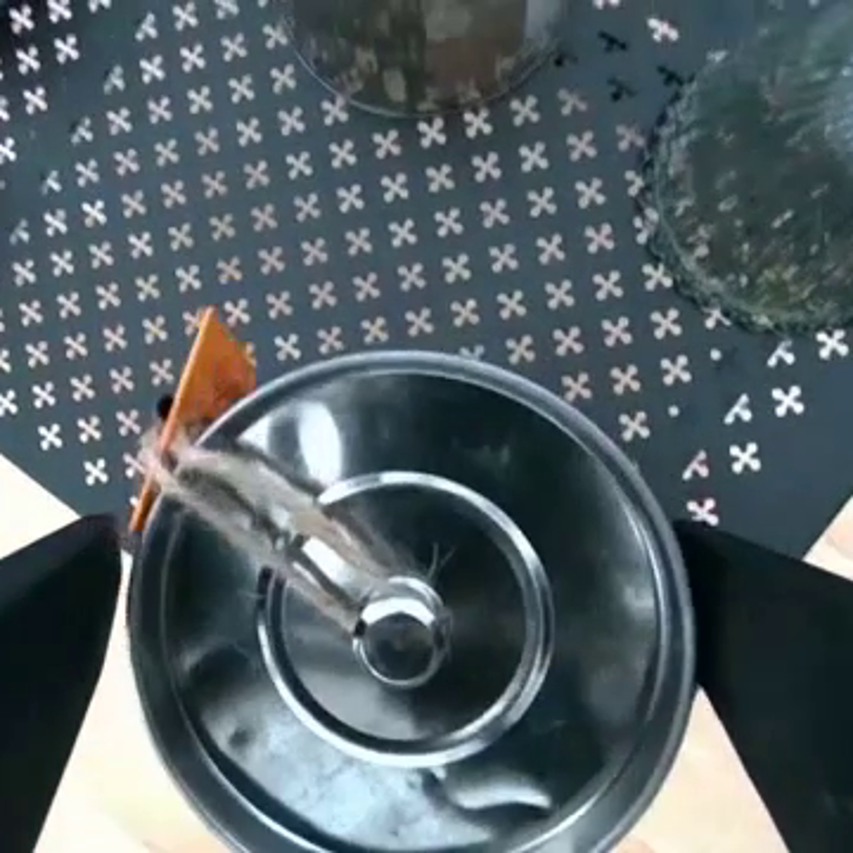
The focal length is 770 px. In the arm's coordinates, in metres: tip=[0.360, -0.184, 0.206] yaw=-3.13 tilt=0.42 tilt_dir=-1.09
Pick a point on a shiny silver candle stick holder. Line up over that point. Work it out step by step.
Shiny silver candle stick holder: pixel (406, 629)
Spot straight below the gripper: (403, 556)
Gap right in the picture ≈ 0.002 m
Gap up in the picture ≈ -0.007 m
Picture right, in the arm's axes = (cos(yaw), sin(yaw)) = (cos(-3.13), sin(-3.13)) = (-1.000, -0.012)
Picture up, in the arm's axes = (-sin(yaw), cos(yaw)) = (0.012, -1.000)
Move = gap right * picture right + gap up * picture up = 0.002 * (-1.000, -0.012) + (-0.007) * (0.012, -1.000) = (-0.002, 0.007) m
New position = tip + move = (0.360, -0.184) + (-0.002, 0.007) = (0.358, -0.177) m
Distance to move = sqrt((-0.002)^2 + 0.007^2) = 0.007 m
Lined up already (within 0.02 m)? 0.007 < 0.02, so yes
